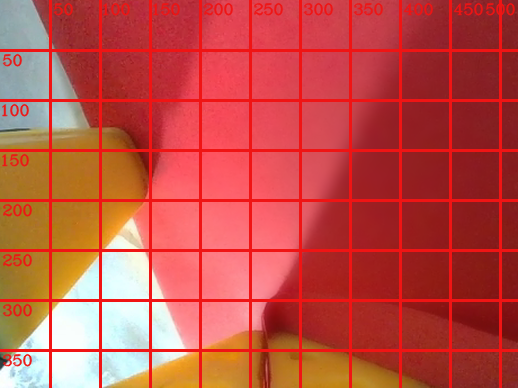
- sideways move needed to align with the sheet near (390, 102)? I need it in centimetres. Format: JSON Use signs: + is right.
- {"right_cm": 1.5}
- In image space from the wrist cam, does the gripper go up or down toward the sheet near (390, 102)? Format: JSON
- {"value": "up"}
